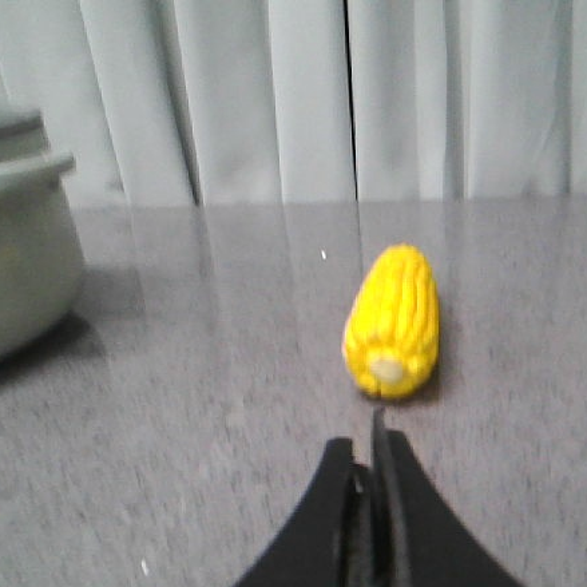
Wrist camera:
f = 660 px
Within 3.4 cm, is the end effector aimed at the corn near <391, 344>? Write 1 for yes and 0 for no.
0

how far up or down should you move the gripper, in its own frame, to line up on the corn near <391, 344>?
down by 6.6 cm

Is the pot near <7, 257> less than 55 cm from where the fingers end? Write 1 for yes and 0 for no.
1

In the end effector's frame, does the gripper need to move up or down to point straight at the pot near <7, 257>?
down

